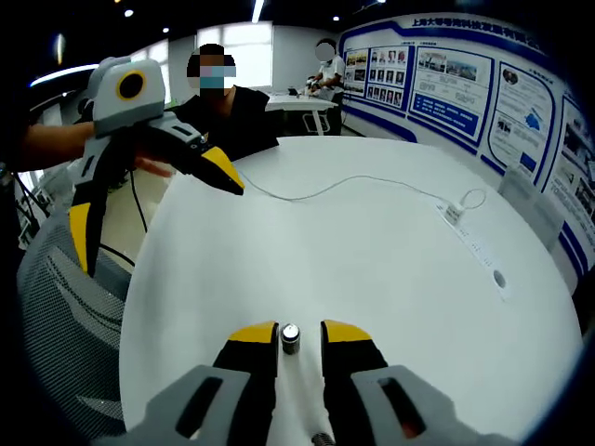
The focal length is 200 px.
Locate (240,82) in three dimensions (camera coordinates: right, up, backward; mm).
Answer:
(-1273, 3127, -3131)

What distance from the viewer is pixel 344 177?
424 millimetres

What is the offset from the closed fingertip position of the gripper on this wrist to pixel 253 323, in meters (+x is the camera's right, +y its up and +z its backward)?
(-0.053, -0.035, -0.058)

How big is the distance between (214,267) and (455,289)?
33.8 cm

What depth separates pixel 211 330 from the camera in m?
0.172

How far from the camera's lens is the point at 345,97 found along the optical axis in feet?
11.195

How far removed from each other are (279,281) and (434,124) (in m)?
2.579

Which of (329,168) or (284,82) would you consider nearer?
(329,168)

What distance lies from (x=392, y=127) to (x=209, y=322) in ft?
10.539

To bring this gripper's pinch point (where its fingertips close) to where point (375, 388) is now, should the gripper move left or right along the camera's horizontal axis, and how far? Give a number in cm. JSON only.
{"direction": "right", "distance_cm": 1.8}

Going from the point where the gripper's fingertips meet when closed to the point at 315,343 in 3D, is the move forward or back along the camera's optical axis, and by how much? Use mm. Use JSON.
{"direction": "forward", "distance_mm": 46}

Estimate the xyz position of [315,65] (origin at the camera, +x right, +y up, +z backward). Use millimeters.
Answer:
(326, 3599, -3156)

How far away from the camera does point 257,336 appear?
0.090 m

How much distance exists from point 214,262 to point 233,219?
0.289ft

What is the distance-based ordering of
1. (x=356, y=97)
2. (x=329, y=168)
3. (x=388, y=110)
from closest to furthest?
(x=329, y=168) < (x=388, y=110) < (x=356, y=97)

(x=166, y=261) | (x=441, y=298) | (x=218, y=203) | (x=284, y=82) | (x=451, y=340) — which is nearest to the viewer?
(x=451, y=340)

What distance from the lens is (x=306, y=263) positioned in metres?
0.245

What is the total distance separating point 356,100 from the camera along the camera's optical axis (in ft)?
10.161

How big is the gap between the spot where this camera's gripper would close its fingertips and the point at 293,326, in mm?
13

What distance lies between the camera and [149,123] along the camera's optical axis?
12.3 centimetres

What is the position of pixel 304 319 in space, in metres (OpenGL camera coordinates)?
(0.004, -0.093, -0.191)

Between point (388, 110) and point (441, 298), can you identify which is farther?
point (388, 110)

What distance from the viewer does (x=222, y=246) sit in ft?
0.855

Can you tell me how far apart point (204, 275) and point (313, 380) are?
17.5 centimetres

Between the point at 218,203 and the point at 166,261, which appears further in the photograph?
the point at 218,203

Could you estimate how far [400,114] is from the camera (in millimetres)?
2214

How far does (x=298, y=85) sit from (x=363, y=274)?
4534mm
